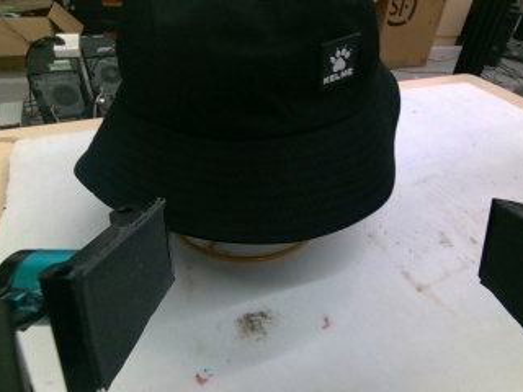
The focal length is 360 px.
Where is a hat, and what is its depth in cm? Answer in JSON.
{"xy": [247, 115], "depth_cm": 21.9}
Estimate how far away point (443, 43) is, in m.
3.274
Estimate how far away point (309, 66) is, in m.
0.214
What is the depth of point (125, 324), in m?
0.072
